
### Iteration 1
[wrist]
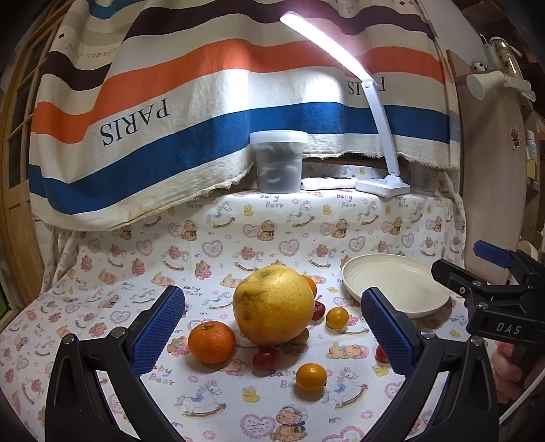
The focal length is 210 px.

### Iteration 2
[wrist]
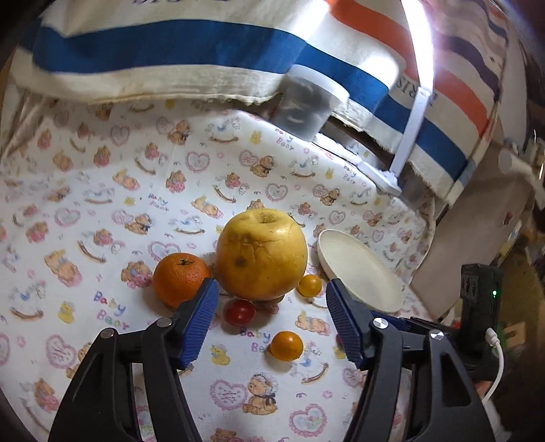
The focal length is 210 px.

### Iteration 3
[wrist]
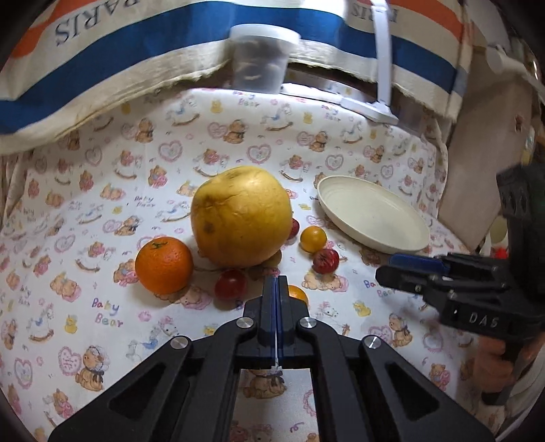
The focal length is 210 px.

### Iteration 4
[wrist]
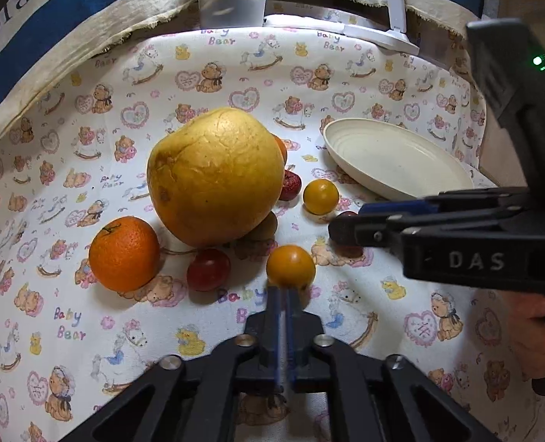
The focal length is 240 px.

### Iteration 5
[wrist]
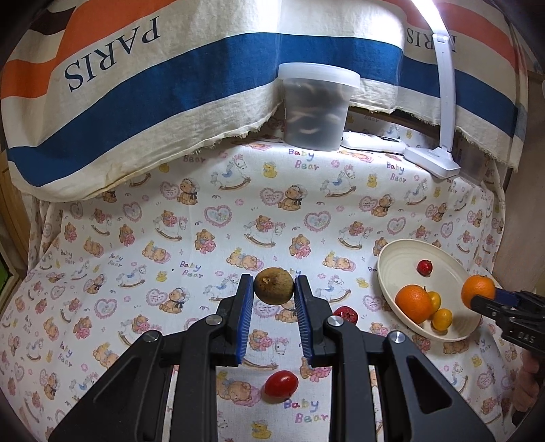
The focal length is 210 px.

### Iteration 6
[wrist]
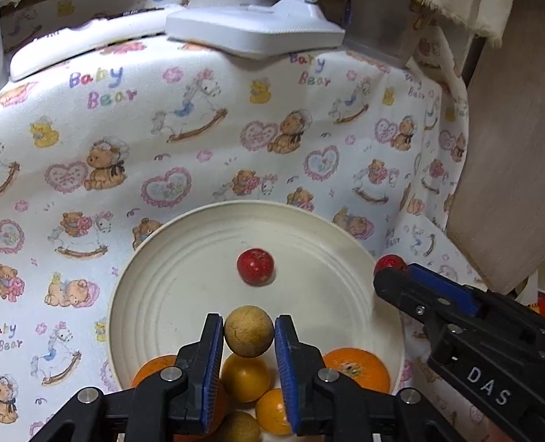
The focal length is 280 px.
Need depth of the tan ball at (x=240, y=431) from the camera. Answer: 108 mm
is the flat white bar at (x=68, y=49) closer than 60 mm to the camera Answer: no
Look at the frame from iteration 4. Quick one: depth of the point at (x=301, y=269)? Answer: 124 mm
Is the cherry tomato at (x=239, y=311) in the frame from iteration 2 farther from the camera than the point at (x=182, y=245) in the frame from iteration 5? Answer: no
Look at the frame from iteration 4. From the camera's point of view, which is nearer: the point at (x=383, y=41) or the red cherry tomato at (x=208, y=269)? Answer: the red cherry tomato at (x=208, y=269)
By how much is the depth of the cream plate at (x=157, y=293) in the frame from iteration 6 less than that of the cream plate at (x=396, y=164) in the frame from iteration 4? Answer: 82 mm
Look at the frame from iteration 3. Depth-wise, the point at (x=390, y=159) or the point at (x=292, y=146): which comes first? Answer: the point at (x=292, y=146)
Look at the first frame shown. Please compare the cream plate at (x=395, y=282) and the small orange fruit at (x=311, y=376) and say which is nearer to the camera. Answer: the small orange fruit
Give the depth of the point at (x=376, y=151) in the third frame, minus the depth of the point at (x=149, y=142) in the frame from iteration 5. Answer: 163 mm
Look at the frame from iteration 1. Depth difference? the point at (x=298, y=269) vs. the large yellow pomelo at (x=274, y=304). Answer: 183 mm
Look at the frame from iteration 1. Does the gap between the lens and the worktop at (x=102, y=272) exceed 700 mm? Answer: no
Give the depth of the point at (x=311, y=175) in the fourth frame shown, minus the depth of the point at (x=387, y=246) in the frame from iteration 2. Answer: -206 mm
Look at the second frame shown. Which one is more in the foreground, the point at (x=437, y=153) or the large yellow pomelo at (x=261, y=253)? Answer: the large yellow pomelo at (x=261, y=253)
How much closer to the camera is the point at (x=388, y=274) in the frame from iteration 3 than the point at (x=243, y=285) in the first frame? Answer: 63 mm
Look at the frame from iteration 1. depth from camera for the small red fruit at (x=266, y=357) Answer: 173 mm
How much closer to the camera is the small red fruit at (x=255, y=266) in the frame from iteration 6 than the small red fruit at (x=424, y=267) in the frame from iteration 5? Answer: 64 mm
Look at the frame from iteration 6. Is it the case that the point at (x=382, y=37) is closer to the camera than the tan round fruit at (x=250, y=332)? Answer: no
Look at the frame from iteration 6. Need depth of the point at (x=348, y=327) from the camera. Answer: 182 mm
